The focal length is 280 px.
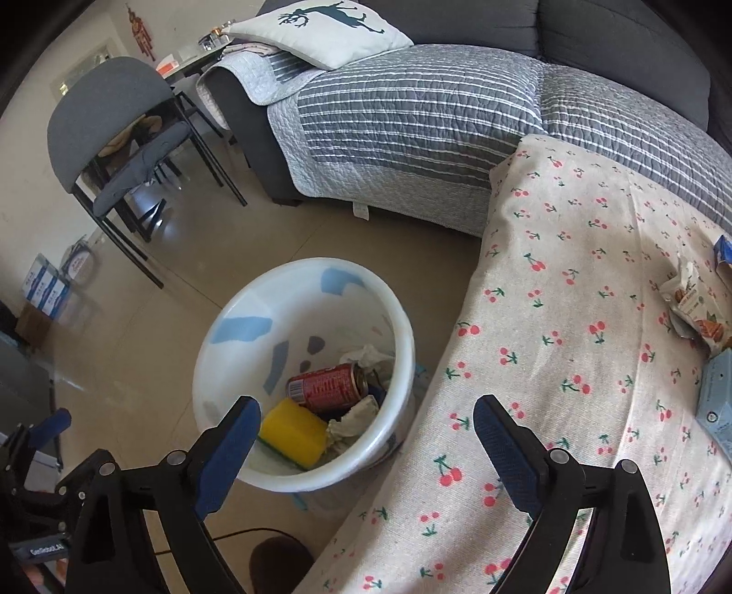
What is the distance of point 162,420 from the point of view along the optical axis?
0.558 meters

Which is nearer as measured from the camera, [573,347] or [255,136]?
[573,347]

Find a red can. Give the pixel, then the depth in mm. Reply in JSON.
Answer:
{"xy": [327, 389], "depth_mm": 299}

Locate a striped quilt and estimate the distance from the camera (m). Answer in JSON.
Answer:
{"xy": [411, 118], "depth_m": 0.351}

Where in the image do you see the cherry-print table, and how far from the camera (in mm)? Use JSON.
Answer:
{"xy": [572, 320], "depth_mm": 145}

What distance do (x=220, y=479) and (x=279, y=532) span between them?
485 mm

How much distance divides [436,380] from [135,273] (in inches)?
55.47

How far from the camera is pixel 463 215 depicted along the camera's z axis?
0.465 meters

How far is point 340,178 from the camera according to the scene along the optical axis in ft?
1.805

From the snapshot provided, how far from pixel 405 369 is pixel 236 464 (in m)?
0.111

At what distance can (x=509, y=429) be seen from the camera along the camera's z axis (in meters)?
0.081

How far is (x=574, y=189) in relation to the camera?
7.69 inches

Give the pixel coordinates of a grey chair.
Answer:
(110, 100)

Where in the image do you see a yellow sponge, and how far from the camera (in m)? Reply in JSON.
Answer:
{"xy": [293, 432], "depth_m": 0.234}

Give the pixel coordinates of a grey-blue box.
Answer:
(716,401)

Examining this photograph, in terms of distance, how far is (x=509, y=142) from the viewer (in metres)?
0.294

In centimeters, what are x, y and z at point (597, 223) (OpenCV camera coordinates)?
(19.7, -8.4, 17.2)

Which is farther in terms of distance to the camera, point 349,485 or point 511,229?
point 349,485

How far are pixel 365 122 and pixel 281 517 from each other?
720mm

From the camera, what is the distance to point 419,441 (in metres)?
0.140

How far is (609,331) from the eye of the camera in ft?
0.433

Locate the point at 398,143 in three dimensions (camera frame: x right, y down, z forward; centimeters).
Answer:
(5.2, -30.0, 40.5)
